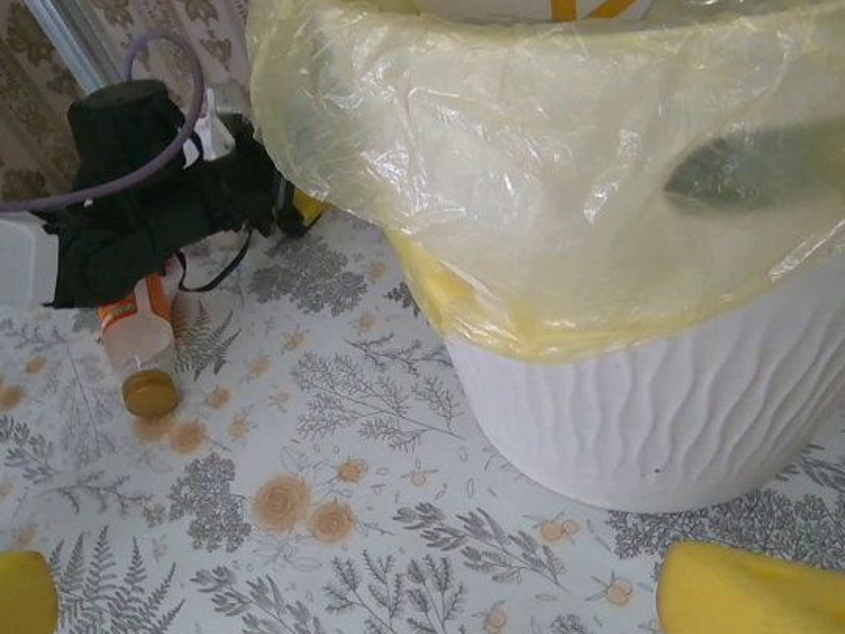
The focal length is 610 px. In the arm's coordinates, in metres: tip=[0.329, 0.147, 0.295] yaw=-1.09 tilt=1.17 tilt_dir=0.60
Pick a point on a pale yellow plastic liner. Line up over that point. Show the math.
Pale yellow plastic liner: pixel (589, 186)
Where the gripper would land: below the image
Error right in the image: about 0.058 m
Error up in the image: about 0.090 m
Image right, in the arm's axes = (cos(yaw), sin(yaw)) = (cos(-1.09), sin(-1.09)) = (0.462, -0.887)
Image up, in the arm's axes = (-sin(yaw), cos(yaw)) = (0.887, 0.462)
Move = error right * image right + error up * image up = 0.058 * (0.462, -0.887) + 0.090 * (0.887, 0.462) = (0.107, -0.010) m
Goal = tip + move = (0.329, 0.147) + (0.107, -0.010) = (0.436, 0.137) m
Length of the move = sqrt(0.107^2 + (-0.010)^2) = 0.107 m
Lined up already (within 0.02 m)? 0.107 >= 0.02, so no
